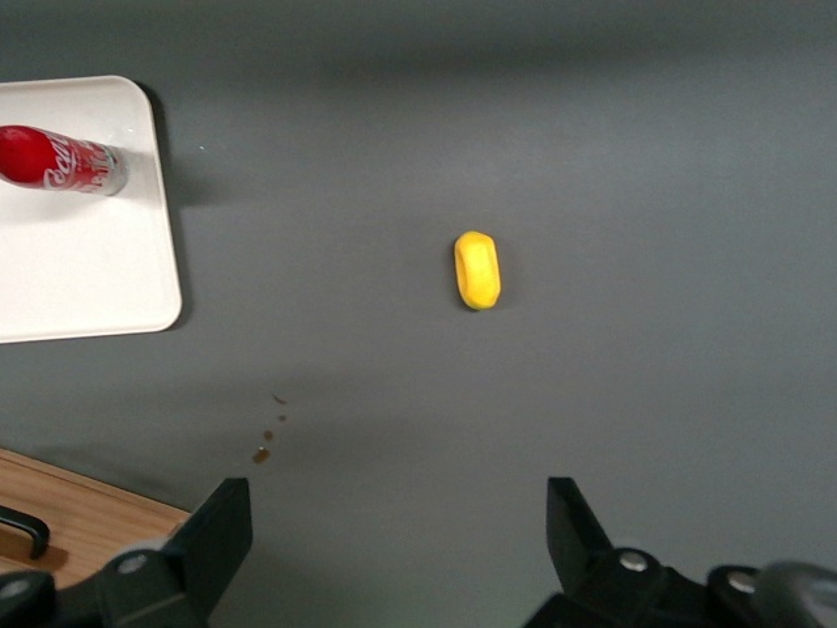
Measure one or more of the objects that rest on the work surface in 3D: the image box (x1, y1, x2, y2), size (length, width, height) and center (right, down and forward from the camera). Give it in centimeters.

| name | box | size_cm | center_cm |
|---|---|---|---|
| yellow object | [454, 232, 501, 310] | [7.9, 4.2, 4.6] | [6.2, -4.6, 53.6] |

